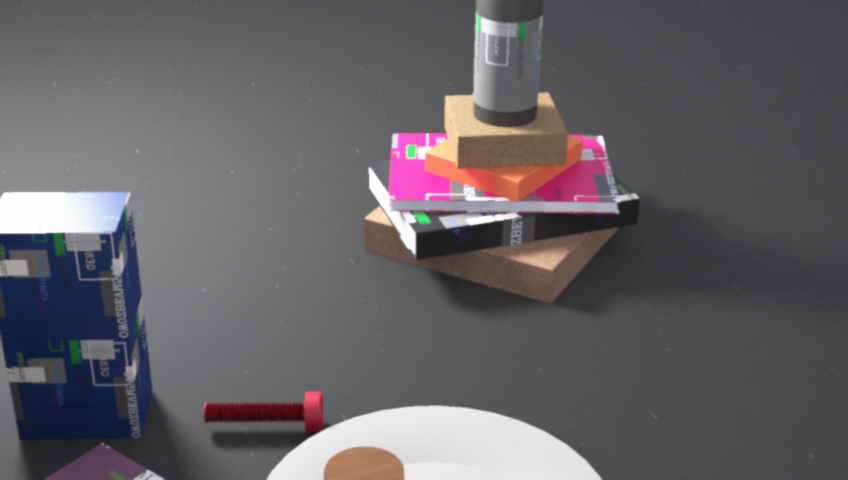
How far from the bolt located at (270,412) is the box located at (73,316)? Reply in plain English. Around 16.3 cm.
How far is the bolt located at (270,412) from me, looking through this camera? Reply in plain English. I'd estimate 98.0 cm.
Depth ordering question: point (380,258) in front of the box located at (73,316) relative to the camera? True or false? false
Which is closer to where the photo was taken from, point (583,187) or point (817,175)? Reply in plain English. Closer: point (583,187)
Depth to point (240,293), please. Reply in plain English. I'd say 116.6 cm.
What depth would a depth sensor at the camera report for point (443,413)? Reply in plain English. Its depth is about 98.8 cm.
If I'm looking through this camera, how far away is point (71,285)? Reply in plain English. I'd say 91.5 cm.
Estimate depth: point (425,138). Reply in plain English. About 127.8 cm.
